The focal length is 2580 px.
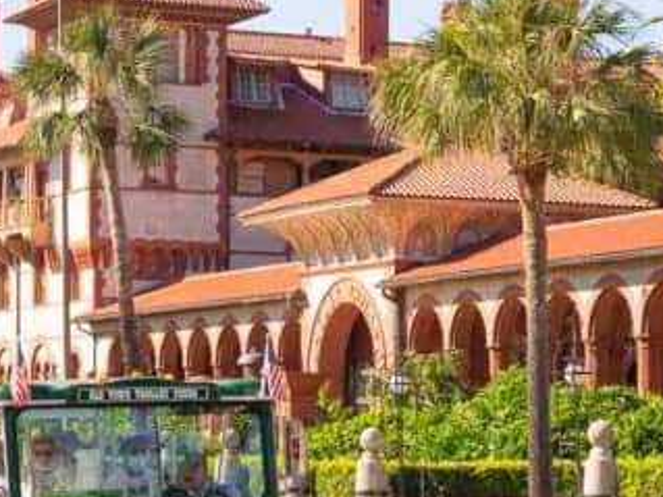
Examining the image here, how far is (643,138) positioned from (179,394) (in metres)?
21.4

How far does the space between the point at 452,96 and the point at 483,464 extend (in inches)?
231

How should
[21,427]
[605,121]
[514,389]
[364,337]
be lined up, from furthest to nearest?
[364,337]
[514,389]
[605,121]
[21,427]

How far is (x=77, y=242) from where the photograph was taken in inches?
3121

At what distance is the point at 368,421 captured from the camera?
48.8 meters

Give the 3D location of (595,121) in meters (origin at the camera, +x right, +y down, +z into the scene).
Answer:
(3.80, -1.82, 37.26)

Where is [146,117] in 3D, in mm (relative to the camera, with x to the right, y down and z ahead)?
(-4054, -2869, 56534)

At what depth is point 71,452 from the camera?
17.1 m

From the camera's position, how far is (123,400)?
17.2 meters

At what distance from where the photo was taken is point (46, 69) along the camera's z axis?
55116 millimetres

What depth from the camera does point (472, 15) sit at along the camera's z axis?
3777cm

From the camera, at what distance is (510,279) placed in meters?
58.4

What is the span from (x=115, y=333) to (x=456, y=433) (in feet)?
110

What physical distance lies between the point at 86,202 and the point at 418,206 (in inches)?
757

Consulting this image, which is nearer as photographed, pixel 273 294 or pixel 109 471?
pixel 109 471

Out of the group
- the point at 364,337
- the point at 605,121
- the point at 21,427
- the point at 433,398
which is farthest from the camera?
the point at 364,337

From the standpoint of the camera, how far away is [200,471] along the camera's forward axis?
1742 centimetres

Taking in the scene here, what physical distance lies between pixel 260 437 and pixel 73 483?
1.45m

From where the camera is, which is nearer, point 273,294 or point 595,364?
point 595,364

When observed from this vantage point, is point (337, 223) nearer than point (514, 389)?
No

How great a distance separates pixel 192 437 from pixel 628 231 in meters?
38.9

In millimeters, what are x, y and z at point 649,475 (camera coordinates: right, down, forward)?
(3760, 2679, 30496)

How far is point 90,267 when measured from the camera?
79080 millimetres
